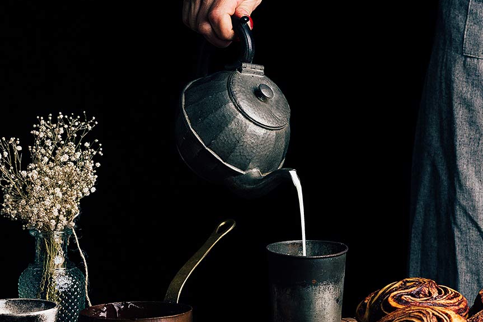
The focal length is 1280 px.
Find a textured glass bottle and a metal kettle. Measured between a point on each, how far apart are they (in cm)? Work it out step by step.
Textured glass bottle: at (56, 289), depth: about 157.0 cm
Metal kettle: at (235, 124), depth: about 164.2 cm
Difference across the image: about 30.1 cm
Depth difference = 164.2 - 157.0 = 7.2 cm
Total distance = sqrt(difference across the image^2 + depth difference^2) = sqrt(30.1^2 + 7.2^2) = 30.9 cm
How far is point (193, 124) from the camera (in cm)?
167.6
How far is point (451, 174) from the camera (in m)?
1.982
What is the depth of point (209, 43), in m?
1.752
